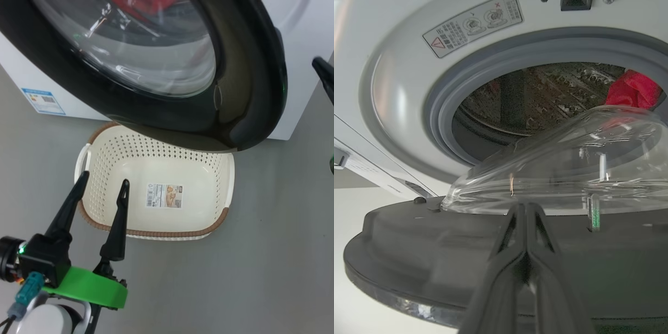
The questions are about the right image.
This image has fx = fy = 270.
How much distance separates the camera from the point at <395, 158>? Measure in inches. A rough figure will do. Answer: 16 inches from the camera.
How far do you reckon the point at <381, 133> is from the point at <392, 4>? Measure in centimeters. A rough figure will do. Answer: Roughly 20 centimeters in a straight line.
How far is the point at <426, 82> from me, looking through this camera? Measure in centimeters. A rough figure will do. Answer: It's roughly 28 centimeters from the lens.
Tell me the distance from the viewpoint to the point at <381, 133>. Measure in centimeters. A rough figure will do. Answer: About 36 centimeters from the camera.
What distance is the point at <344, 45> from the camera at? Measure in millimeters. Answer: Its depth is about 222 millimeters.
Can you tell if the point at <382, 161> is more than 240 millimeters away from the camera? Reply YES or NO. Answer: YES.
